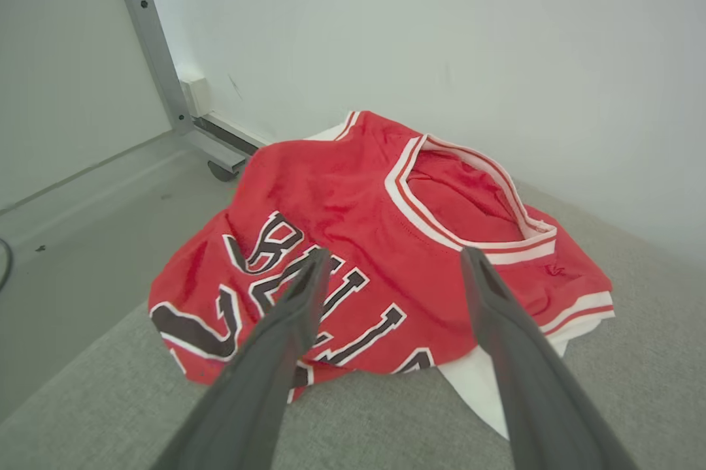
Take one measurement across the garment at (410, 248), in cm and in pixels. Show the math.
Actual size ≈ 28.9 cm
Opposite edges: (164, 267), (569, 237)
Apparent size = √((569 − 164)² + (267 − 237)²) = 406 px
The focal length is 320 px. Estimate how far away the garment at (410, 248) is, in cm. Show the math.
Depth = focal length × actual size / apparent size = 320 × 28.9 / 406 = 22.8 cm
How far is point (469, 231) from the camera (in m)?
0.241
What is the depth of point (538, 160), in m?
0.464
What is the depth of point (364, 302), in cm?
19.3
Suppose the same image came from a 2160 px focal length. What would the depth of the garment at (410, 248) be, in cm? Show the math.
Depth = focal length × actual size / apparent size = 2160 × 28.9 / 406 = 153.8 cm
